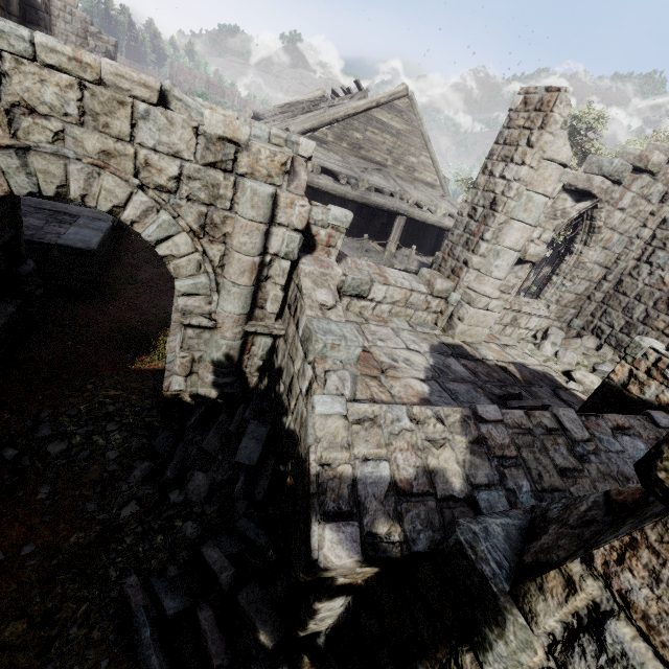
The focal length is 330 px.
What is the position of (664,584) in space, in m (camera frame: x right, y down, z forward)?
(1.24, 0.94, 1.26)

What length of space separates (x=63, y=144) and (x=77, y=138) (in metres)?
0.18

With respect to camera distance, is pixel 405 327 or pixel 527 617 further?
pixel 405 327

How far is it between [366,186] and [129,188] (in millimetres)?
9668

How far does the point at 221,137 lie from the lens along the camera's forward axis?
4.32 metres

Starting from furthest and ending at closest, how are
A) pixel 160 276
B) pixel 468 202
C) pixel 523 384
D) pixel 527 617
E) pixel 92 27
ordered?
pixel 92 27 > pixel 160 276 > pixel 468 202 > pixel 523 384 > pixel 527 617

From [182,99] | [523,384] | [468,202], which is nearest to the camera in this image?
[182,99]

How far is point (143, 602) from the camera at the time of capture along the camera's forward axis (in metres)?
3.64

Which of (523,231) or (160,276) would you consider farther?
(160,276)

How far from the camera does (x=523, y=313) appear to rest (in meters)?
9.91

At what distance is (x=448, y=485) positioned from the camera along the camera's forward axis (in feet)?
9.36

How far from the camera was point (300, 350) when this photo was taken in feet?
17.0

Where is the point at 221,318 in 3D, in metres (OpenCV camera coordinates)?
(-1.87, -0.27, 5.50)

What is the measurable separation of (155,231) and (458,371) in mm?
5953

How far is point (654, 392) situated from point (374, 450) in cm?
447

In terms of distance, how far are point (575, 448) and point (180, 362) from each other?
575 centimetres

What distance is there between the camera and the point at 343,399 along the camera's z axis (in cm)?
321

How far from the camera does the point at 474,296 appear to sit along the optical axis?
7.99m

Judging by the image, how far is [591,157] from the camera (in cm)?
852

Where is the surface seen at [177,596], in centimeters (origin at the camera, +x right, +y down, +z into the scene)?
(-176, 293, 374)

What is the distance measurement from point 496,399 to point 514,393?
1.20 feet

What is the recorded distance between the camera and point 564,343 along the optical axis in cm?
1005

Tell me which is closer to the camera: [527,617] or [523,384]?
[527,617]
